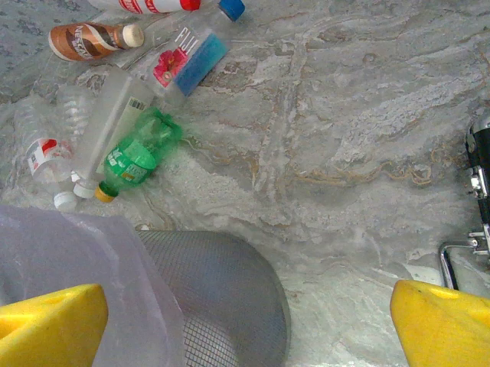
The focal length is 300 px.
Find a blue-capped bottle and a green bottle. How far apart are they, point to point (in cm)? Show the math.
Blue-capped bottle: at (196, 47), depth ≈ 37.6 cm
Green bottle: at (138, 153), depth ≈ 40.2 cm
Difference in the image plane ≈ 15.4 cm
Depth difference = 40.2 - 37.6 = 2.6 cm
Total distance = √(difference in the image plane² + depth difference²) = √(15.4² + 2.6²) = 15.6 cm
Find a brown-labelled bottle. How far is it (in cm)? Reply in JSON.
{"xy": [79, 41], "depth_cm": 48.1}
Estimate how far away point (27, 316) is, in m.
0.070
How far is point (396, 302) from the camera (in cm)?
9.2
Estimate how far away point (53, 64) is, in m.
0.603
